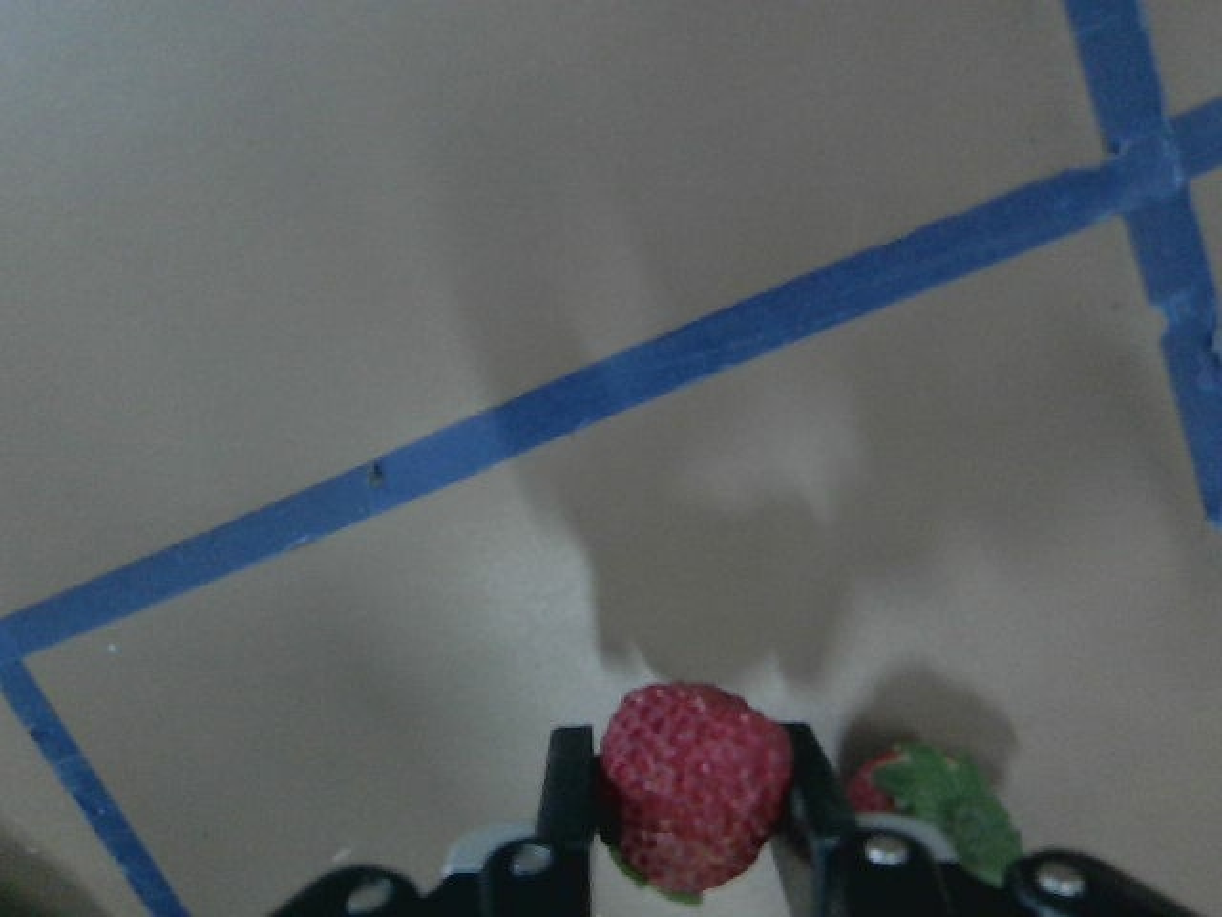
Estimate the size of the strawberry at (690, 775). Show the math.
Real size: about 3.1 cm
Edges: (641, 875), (731, 696)
Size in pixels = sqrt((731 - 641)^2 + (875 - 696)^2) = 200 px
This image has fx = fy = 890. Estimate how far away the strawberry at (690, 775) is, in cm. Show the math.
Depth = focal length * real size / size in pixels = 890 * 3.1 / 200 = 13.8 cm
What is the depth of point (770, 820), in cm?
13.6
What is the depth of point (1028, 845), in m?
0.174
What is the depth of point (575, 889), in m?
0.108
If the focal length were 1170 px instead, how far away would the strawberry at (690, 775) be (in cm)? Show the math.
Depth = focal length * real size / size in pixels = 1170 * 3.1 / 200 = 18.1 cm
